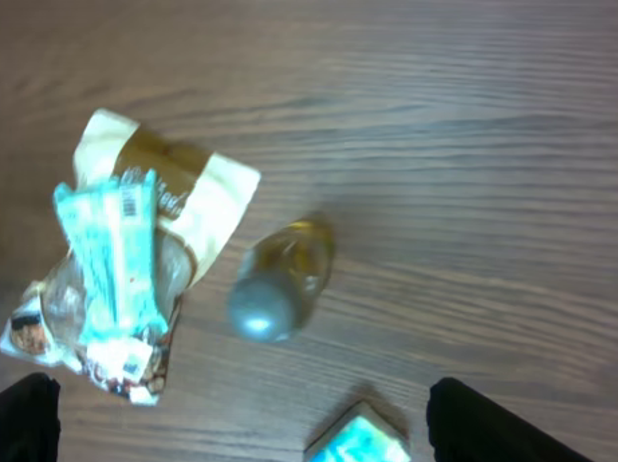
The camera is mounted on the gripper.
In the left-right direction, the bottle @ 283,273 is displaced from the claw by 1.3 centimeters to the right.
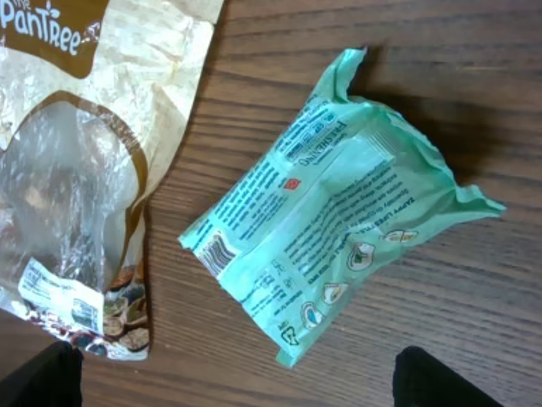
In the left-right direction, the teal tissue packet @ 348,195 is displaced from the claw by 3.3 centimeters to the right.
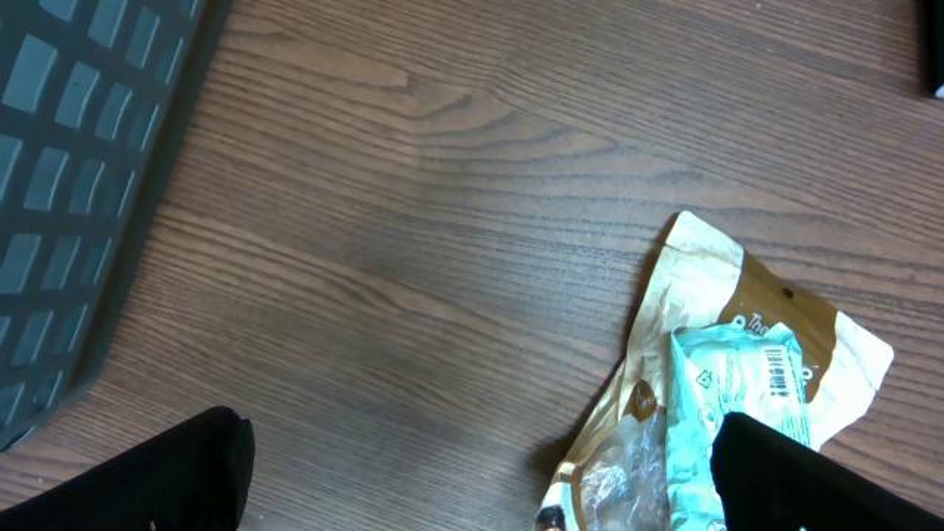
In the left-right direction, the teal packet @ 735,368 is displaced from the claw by 13.1 centimeters to the right.
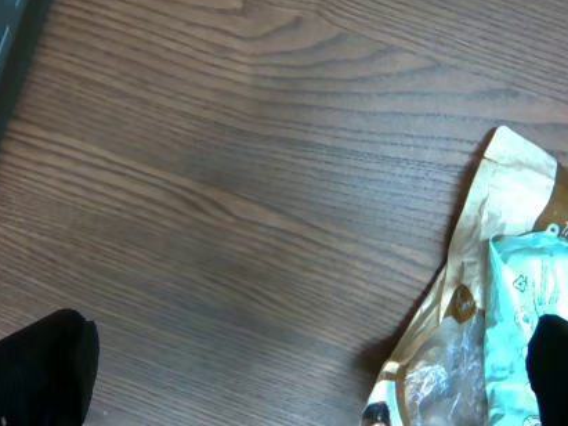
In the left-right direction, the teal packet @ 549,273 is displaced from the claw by 13.1 centimeters to the right.
